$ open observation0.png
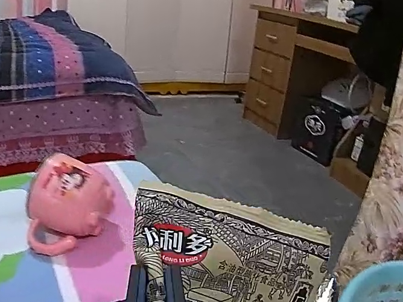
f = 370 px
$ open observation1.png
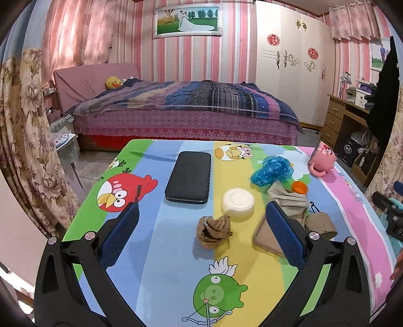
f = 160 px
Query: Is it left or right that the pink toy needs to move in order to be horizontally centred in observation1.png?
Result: left
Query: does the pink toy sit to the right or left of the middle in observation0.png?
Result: left
